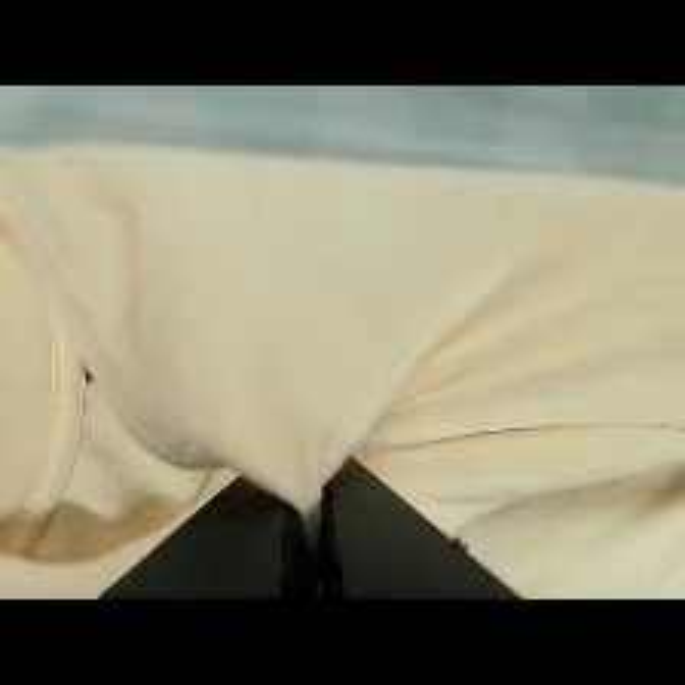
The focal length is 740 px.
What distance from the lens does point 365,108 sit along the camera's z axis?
0.891 ft

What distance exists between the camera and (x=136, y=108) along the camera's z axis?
24.5 cm

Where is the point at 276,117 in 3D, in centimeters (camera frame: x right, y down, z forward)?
(-1.5, -8.4, 26.2)

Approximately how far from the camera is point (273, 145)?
0.26m

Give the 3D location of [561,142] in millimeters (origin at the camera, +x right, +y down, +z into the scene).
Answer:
(100, -88, 303)

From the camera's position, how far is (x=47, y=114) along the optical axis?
0.776ft

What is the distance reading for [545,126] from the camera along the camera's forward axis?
299mm

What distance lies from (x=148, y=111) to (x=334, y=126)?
0.07 meters

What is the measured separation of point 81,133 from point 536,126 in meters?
0.18

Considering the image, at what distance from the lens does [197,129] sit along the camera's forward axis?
25.3cm

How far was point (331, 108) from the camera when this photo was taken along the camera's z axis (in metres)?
0.27

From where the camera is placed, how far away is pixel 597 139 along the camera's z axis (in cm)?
30.9

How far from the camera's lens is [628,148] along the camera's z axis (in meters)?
0.32

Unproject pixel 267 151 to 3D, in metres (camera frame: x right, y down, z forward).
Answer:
(-0.019, -0.073, 0.263)
